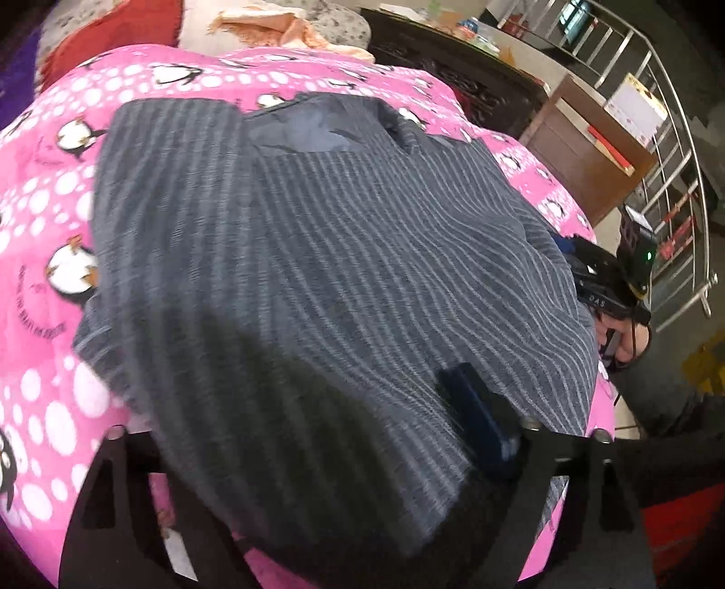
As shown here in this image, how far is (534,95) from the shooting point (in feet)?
2.058

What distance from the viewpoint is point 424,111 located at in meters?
0.354

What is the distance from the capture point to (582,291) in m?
0.221

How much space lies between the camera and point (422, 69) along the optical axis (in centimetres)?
86.6

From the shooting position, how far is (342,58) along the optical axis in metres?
0.402

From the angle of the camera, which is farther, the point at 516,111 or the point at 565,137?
the point at 516,111

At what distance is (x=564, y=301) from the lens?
5.84 inches

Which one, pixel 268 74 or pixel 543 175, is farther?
pixel 543 175

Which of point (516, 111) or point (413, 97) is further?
point (516, 111)

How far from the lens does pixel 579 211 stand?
0.483 m

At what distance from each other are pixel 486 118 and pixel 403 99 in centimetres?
71.5

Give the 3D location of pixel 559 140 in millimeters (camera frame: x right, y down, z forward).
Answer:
(622, -483, 599)

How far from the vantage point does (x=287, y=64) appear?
0.279 metres

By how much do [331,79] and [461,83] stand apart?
87.0cm

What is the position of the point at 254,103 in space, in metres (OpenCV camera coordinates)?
(-0.095, -0.175, 0.197)

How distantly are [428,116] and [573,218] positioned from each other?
37.9 cm

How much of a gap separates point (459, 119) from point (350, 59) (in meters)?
0.261
